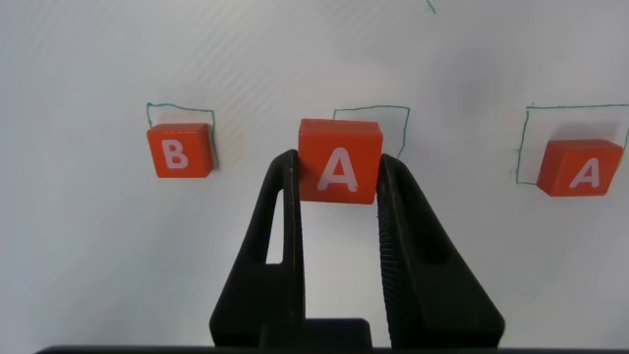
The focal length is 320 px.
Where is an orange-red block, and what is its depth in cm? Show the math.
Position in the image: (178, 141)
Edge pixels: (151, 152), (210, 149)
Size in pixels = √((210 - 151)² + (152 - 149)²) = 59 px
Real size ≈ 3.2 cm
Distance = focal length × real size / size in pixels = 320 × 3.2 / 59 = 17.4 cm
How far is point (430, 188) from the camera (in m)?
0.196
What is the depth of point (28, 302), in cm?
25.5
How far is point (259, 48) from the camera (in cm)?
16.7
